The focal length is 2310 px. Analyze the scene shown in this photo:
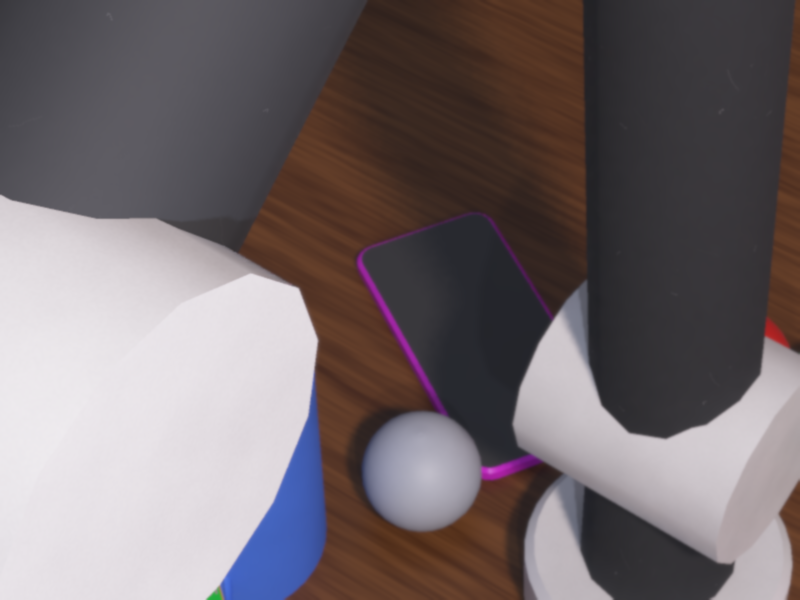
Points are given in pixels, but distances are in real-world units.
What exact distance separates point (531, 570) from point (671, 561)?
73 millimetres

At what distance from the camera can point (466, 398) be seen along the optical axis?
108.9 cm

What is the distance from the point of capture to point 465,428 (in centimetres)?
107.7

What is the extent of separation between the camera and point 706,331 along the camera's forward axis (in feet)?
2.709

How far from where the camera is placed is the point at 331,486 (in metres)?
1.068

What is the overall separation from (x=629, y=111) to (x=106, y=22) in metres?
0.347

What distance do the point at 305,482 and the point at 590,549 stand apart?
0.124 metres

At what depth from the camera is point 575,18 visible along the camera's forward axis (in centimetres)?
126.8

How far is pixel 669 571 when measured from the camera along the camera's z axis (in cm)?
95.5

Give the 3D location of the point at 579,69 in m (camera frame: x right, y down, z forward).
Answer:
(0.096, -0.124, 1.242)

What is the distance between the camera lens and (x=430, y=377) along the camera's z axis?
109.7 centimetres

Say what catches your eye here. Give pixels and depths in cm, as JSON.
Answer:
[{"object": "phone", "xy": [463, 326], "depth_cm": 111.7}]

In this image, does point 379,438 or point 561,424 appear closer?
point 561,424

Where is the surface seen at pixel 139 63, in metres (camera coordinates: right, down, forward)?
(-0.047, -0.043, 0.416)

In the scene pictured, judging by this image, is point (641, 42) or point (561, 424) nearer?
point (641, 42)

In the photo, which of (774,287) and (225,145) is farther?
(774,287)

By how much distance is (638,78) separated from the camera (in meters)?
0.723

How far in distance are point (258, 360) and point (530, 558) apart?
1.923 ft
